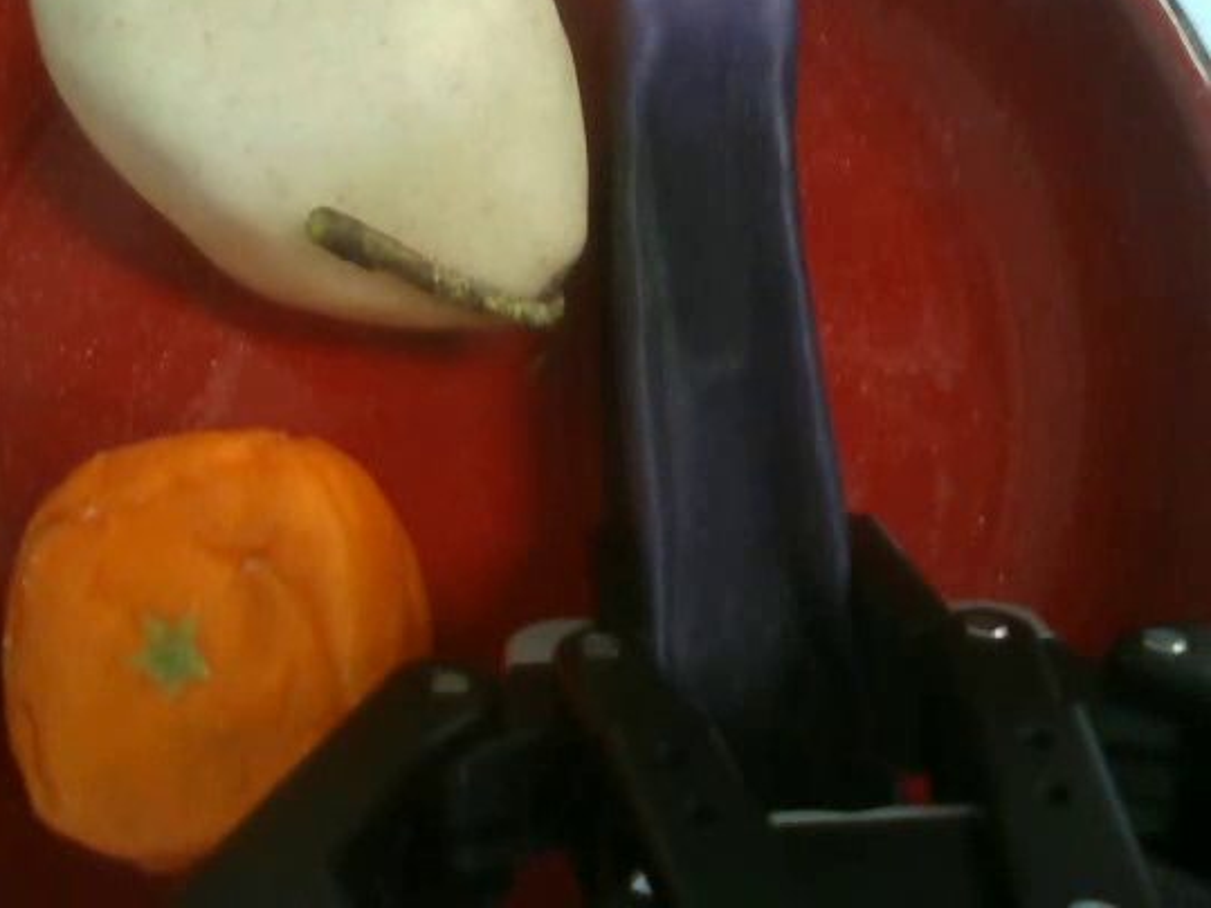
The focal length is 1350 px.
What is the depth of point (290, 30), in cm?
18.3
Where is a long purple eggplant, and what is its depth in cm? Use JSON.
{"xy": [731, 277], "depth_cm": 18.5}
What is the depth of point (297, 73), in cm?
18.2
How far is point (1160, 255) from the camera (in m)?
0.226
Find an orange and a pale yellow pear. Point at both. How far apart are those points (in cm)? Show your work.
Orange: at (212, 639), depth ~ 17.2 cm
Pale yellow pear: at (313, 75), depth ~ 18.2 cm
Gap across the image ~ 7.5 cm
Depth gap = 18.2 - 17.2 = 1.0 cm
Distance = sqrt(gap across the image**2 + depth gap**2) = sqrt(7.5**2 + 1.0**2) = 7.6 cm
